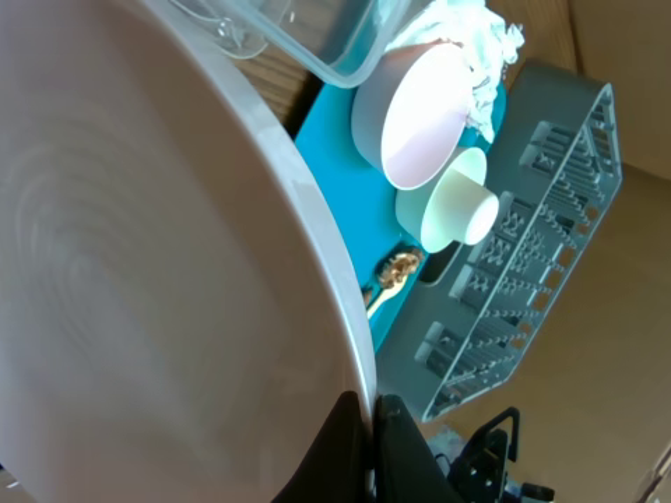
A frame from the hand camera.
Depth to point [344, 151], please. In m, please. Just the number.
0.38

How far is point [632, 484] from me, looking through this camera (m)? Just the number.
0.95

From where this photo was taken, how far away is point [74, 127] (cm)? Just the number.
12

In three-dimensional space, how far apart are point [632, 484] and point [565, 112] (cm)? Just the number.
89

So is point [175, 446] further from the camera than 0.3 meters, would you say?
no

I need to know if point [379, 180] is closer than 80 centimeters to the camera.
yes

